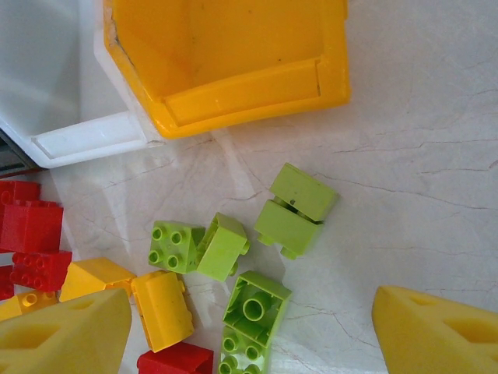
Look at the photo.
To grasp the lime green lego at (175,241), what opening width is needed? In meters, please. Tell me briefly. Probably around 0.034 m.
How far into the scene is the orange-yellow bin, counting from the camera? In meters, please. Tell me briefly. Maybe 0.226 m.
From the camera, how far is the lime green lego at (175,241)? In meters, please. Tell me briefly. It's about 0.205 m away.
